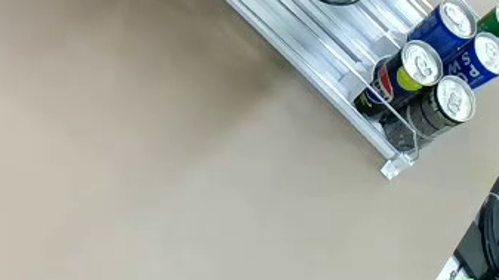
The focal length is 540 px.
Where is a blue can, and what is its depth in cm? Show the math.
Pixel: (449, 27)
Edges: (428, 14), (460, 48)
Size in pixels = sqrt((460 - 428)^2 + (48 - 14)^2) = 47 px
Actual size ≈ 5.1 cm
Depth = focal length * actual size / size in pixels = 540 * 5.1 / 47 = 58.6 cm
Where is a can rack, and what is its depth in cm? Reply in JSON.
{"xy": [330, 42], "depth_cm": 65.7}
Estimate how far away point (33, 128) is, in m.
0.515
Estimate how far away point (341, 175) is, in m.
0.610
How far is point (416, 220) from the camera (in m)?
0.625
